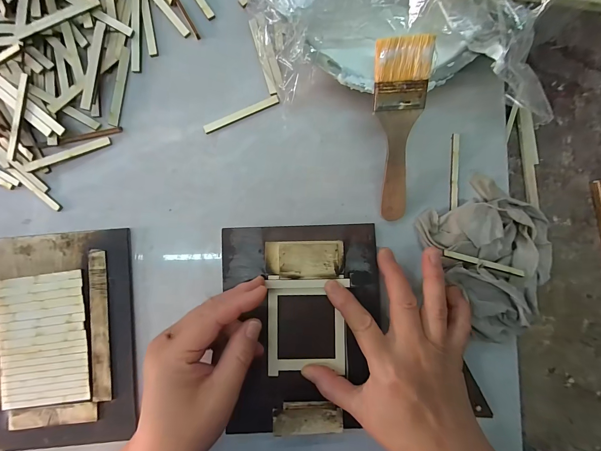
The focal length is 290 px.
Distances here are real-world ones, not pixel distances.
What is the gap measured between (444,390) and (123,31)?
432 mm

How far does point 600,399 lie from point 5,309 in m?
0.59

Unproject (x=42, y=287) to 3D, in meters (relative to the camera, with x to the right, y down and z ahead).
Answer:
(-0.242, 0.058, 0.270)

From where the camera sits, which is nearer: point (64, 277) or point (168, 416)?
point (168, 416)

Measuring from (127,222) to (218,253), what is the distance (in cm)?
9.7

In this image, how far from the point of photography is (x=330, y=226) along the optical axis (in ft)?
0.92

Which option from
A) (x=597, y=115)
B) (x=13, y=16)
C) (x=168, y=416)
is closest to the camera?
(x=168, y=416)

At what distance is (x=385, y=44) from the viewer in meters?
0.21

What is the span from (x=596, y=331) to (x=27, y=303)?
56.3 cm

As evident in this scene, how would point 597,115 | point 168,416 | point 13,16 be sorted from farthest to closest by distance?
point 597,115, point 13,16, point 168,416

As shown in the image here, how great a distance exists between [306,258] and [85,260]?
0.690 feet

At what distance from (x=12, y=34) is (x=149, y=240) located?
0.22 metres

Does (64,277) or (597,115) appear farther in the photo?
(597,115)

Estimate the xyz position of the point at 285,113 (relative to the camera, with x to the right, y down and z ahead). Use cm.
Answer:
(-1.5, -11.3, 28.9)

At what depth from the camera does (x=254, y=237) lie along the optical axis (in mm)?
276

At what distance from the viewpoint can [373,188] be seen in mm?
289

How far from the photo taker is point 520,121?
0.987 ft

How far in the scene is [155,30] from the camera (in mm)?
293

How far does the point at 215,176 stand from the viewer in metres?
0.29

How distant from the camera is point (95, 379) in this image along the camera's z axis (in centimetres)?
26.6

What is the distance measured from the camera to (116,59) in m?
0.29

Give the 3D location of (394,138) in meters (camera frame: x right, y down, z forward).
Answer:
(0.080, -0.075, 0.245)

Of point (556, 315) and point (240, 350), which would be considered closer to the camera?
point (240, 350)
